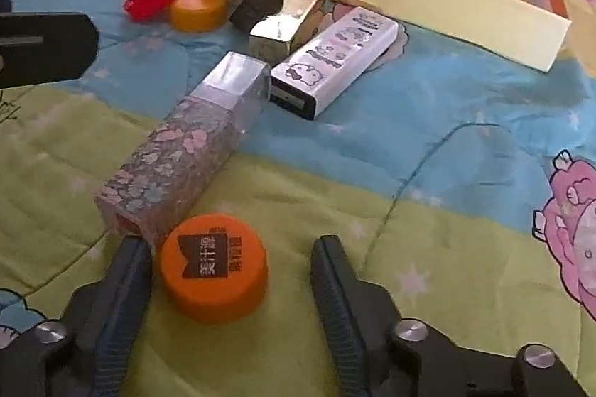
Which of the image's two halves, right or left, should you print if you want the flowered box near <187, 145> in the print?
left
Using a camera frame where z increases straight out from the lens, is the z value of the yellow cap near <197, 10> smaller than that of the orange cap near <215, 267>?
no
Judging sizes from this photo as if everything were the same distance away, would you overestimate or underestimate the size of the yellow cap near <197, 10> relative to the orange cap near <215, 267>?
underestimate
